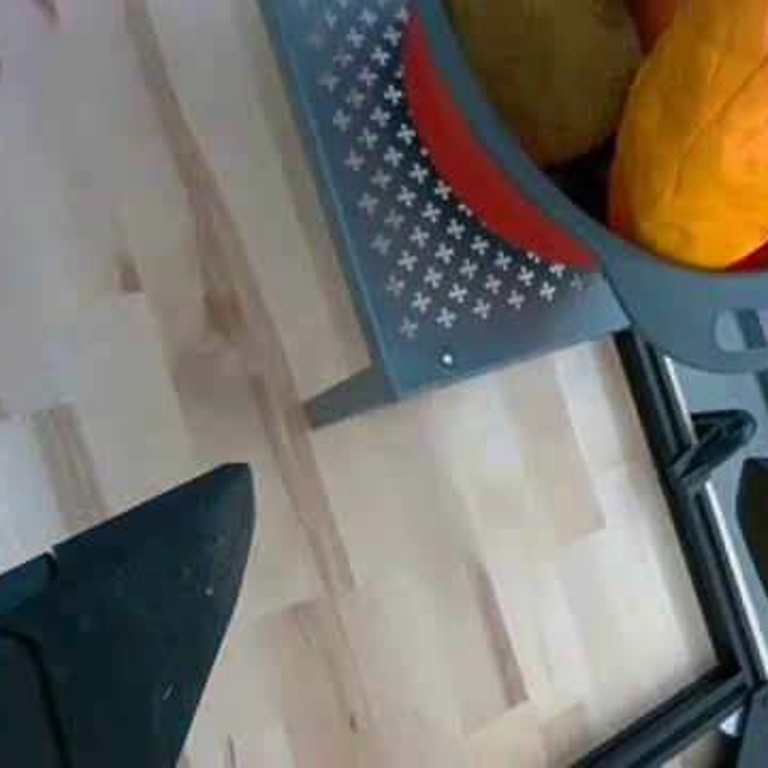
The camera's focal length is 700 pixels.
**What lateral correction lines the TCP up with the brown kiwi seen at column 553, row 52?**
right 1.8 cm

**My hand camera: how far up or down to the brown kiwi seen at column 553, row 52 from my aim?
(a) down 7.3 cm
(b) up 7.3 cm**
b

